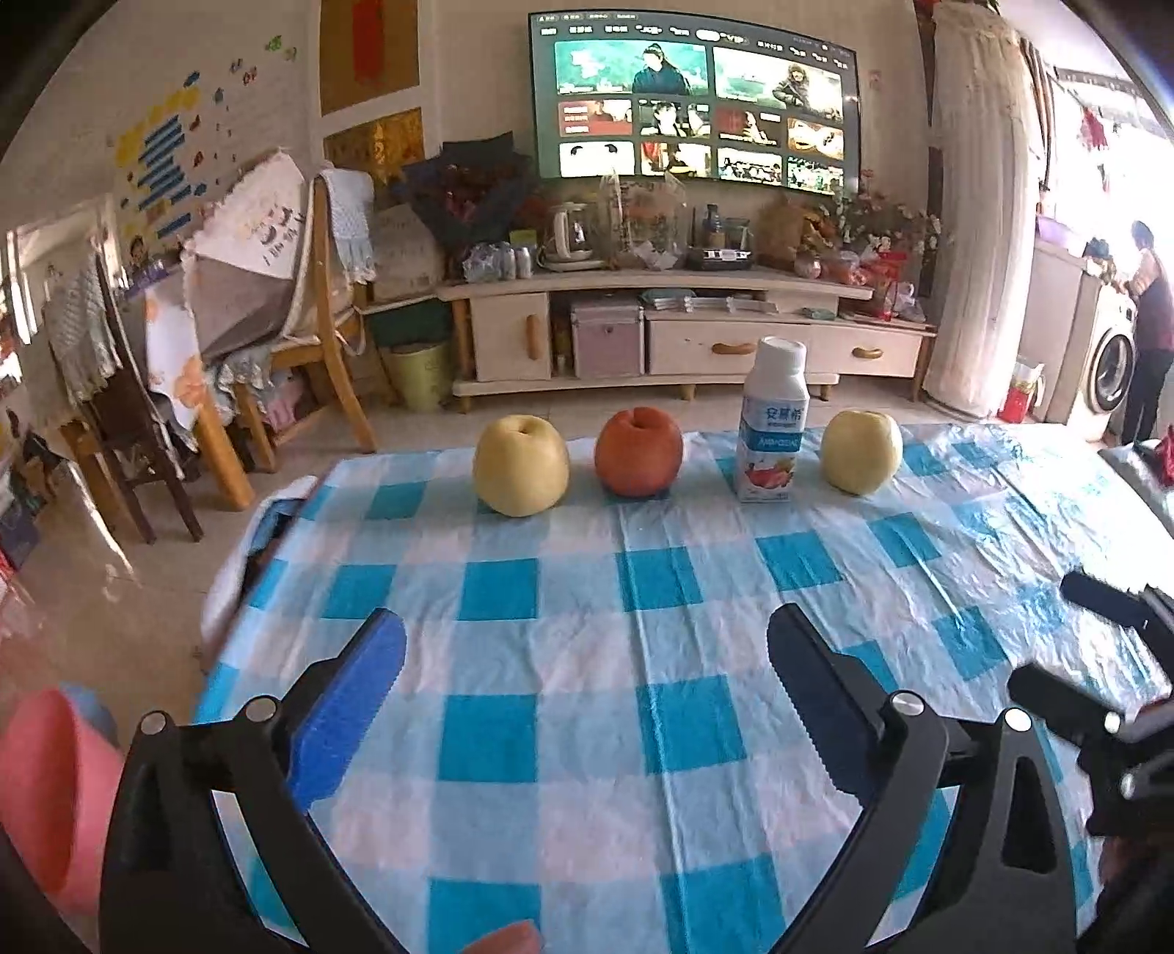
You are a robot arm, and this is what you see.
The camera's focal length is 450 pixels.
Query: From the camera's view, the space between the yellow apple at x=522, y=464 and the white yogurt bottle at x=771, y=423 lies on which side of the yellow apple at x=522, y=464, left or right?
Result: Right.
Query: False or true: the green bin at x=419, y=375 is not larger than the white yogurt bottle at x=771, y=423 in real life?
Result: False.
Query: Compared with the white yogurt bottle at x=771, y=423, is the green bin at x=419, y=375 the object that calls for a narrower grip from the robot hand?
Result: No.
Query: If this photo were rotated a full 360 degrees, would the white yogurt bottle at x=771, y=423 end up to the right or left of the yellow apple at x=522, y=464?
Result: Right.
